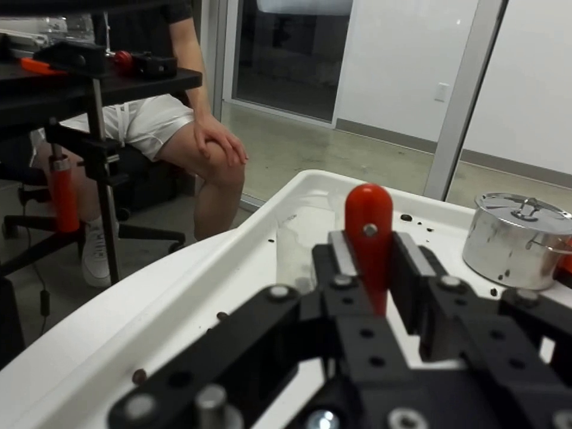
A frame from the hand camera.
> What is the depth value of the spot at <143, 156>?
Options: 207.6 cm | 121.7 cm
121.7 cm
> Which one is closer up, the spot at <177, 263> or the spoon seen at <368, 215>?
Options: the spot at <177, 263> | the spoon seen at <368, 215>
the spoon seen at <368, 215>
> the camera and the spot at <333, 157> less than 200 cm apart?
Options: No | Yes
No
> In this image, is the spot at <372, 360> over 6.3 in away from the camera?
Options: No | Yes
No
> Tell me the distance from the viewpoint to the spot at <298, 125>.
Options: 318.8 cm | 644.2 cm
318.8 cm
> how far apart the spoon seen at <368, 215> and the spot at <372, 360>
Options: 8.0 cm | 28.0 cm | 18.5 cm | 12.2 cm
8.0 cm
